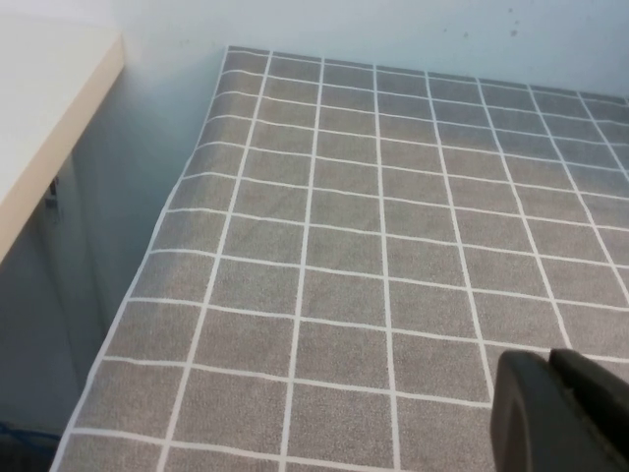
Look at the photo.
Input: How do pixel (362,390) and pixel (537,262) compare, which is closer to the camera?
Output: pixel (362,390)
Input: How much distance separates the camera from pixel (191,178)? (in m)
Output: 0.393
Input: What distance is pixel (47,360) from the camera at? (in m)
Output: 0.808
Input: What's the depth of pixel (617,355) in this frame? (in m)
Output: 0.319
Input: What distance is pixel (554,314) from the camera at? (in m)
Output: 0.337
